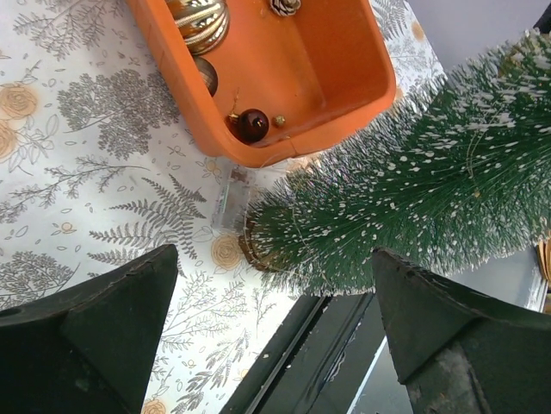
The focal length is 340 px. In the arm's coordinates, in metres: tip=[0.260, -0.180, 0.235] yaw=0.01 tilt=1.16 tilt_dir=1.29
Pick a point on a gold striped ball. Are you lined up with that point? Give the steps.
Gold striped ball: pixel (202, 21)
Spot straight below the gripper: (148, 266)
Gap right in the image ≈ 0.010 m
Gap up in the image ≈ 0.230 m
Image right, in the arm's axes = (cos(yaw), sin(yaw)) = (cos(0.01), sin(0.01)) = (1.000, 0.010)
Image up, in the arm's axes = (-sin(yaw), cos(yaw)) = (-0.010, 1.000)
Move = gap right × image right + gap up × image up = 0.010 × (1.000, 0.010) + 0.230 × (-0.010, 1.000) = (0.008, 0.230) m
Target = tip + move = (0.260, -0.180) + (0.008, 0.230) = (0.268, 0.050) m
Distance to move = √(0.008² + 0.230²) = 0.230 m
Lined up (within 0.02 m)? 0.230 ≥ 0.02, so no
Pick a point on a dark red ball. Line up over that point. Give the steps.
Dark red ball: pixel (252, 124)
Spot straight below the gripper: (148, 266)
Gap right in the image ≈ 0.090 m
Gap up in the image ≈ 0.159 m
Image right, in the arm's axes = (cos(yaw), sin(yaw)) = (cos(0.01), sin(0.01)) = (1.000, 0.010)
Image up, in the arm's axes = (-sin(yaw), cos(yaw)) = (-0.010, 1.000)
Move = gap right × image right + gap up × image up = 0.090 × (1.000, 0.010) + 0.159 × (-0.010, 1.000) = (0.088, 0.160) m
Target = tip + move = (0.260, -0.180) + (0.088, 0.160) = (0.348, -0.020) m
Distance to move = √(0.088² + 0.160²) = 0.183 m
Lined up to begin with (within 0.02 m)? 0.183 ≥ 0.02, so no
